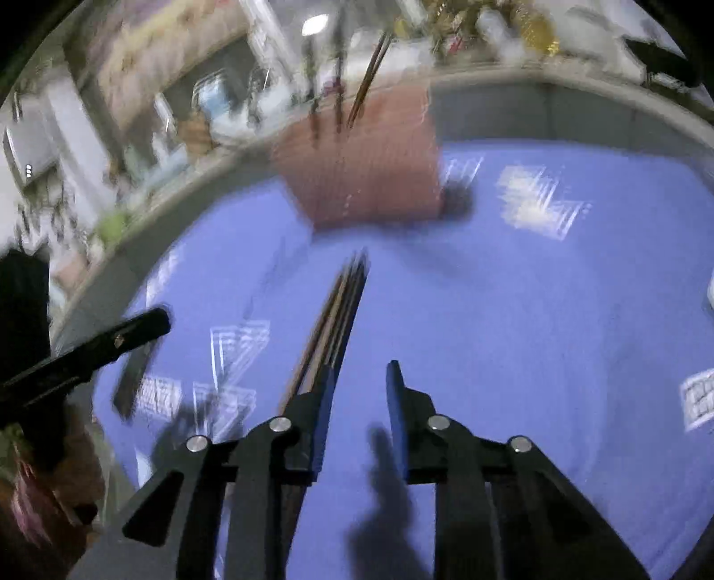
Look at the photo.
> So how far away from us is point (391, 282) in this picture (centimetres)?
It's roughly 21.2 centimetres from the lens.
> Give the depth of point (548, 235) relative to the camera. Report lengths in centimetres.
18.2 centimetres.
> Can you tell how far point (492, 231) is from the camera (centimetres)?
The depth is 20.7 centimetres.
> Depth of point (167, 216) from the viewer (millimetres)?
Looks like 835 millimetres.
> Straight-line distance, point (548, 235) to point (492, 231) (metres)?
That's roughly 0.050 metres.
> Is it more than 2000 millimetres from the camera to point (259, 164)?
no
